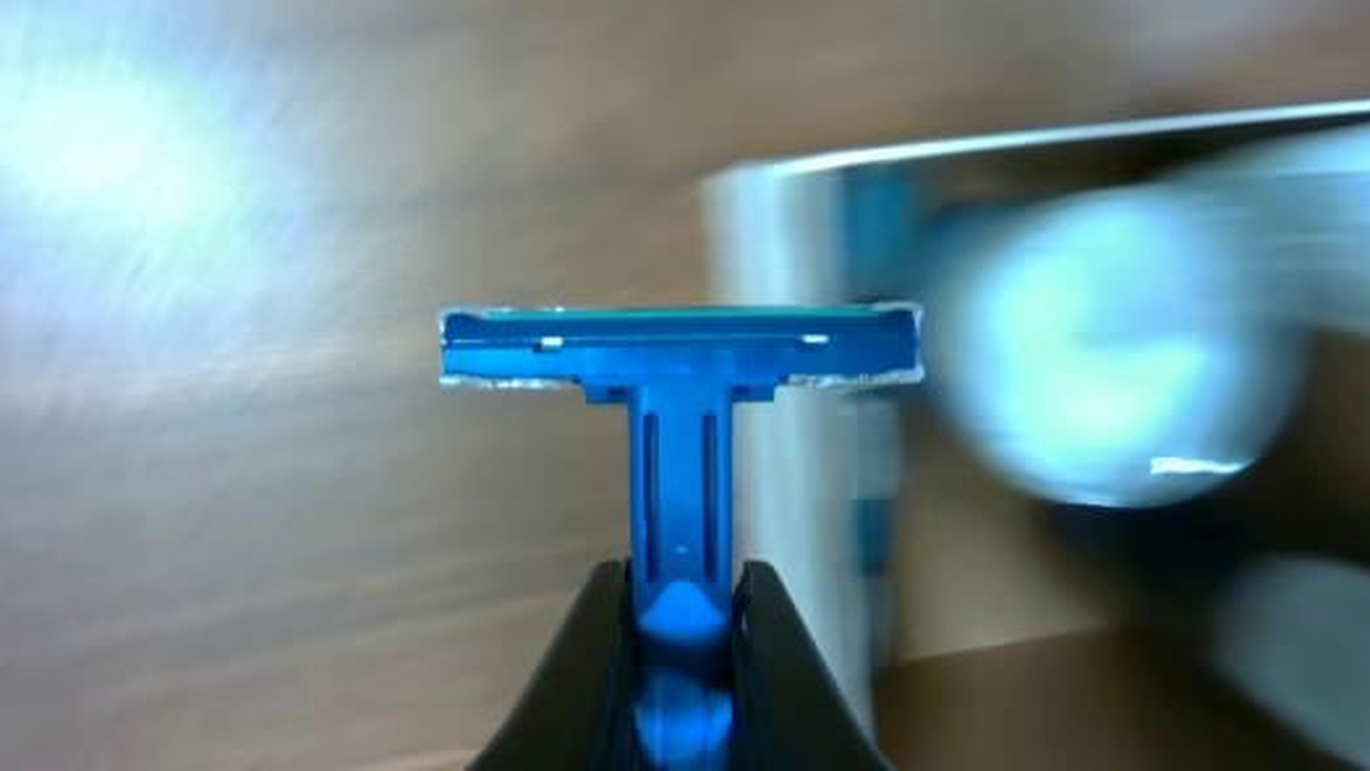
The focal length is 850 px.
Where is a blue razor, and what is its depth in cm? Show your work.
Location: (675, 364)
Edges: (680, 309), (685, 672)
Span in the image = sqrt((685 - 680)^2 + (672 - 309)^2) = 363 px
Physical span ≈ 3.6 cm
Distance from the camera = focal length * physical span / span in the image = 850 * 3.6 / 363 = 8.4 cm
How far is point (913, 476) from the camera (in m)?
0.289
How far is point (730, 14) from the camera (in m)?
0.262
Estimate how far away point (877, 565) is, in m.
0.293
